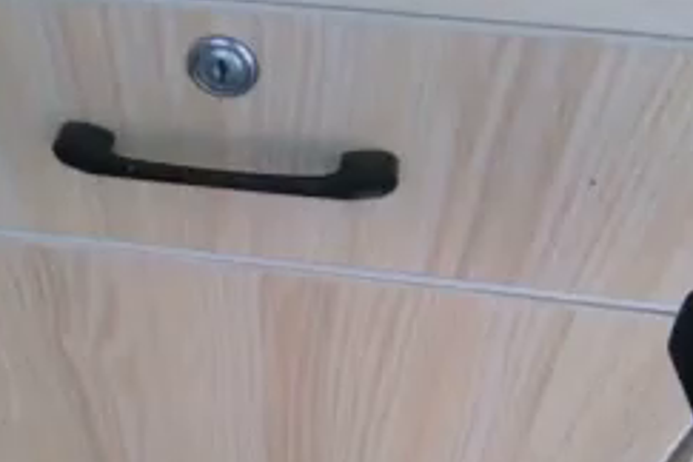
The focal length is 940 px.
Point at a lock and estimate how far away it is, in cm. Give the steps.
Position in the image: (223, 64)
Endpoints: (186, 65), (258, 65)
Apparent span = 258 - 186 = 72 px
Real span ~ 2.5 cm
Distance from the camera = focal length * real span / apparent span = 940 * 2.5 / 72 = 32.6 cm
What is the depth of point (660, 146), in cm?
31.6
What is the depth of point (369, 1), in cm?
28.8
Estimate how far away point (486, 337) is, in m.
0.42
